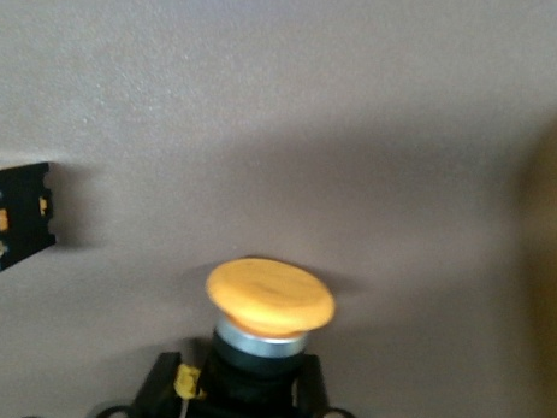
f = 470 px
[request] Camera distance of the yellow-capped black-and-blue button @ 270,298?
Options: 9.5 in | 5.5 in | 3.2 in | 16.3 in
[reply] 5.5 in
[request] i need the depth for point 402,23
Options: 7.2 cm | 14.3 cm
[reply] 14.3 cm
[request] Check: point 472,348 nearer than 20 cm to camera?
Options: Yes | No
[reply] Yes
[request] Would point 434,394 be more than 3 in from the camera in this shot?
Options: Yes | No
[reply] Yes
